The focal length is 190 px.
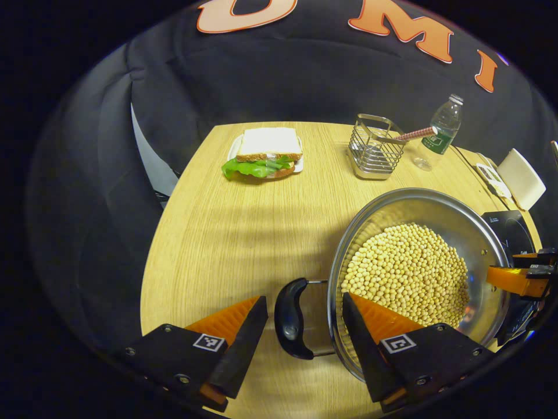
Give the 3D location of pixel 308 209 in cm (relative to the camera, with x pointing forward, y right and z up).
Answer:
(27.0, 4.4, 0.0)

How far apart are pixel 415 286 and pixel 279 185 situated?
26.6cm

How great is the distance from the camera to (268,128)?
0.347 metres

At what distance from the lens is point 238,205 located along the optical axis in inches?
11.06

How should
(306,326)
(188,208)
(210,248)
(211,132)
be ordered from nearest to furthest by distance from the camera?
(306,326), (210,248), (188,208), (211,132)

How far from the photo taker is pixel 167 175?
689mm

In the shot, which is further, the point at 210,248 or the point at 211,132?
the point at 211,132

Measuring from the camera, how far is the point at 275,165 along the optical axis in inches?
11.26

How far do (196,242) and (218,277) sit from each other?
0.220ft

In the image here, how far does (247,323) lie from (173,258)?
183 mm

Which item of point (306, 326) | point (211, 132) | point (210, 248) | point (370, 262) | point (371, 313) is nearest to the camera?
point (371, 313)

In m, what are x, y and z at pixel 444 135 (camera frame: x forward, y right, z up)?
(0.237, 0.332, 0.179)

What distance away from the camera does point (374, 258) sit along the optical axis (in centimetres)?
20.3

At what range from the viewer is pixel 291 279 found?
0.674 feet

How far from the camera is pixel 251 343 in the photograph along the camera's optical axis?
89 millimetres

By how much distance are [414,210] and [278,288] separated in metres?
0.212

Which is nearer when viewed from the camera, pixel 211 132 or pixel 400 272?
pixel 400 272

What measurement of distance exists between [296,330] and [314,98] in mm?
589

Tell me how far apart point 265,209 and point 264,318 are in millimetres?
177

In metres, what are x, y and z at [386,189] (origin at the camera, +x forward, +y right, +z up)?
(0.288, 0.189, 0.042)

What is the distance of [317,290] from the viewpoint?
0.638ft

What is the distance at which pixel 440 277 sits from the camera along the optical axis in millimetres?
166

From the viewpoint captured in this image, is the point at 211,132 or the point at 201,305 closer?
the point at 201,305
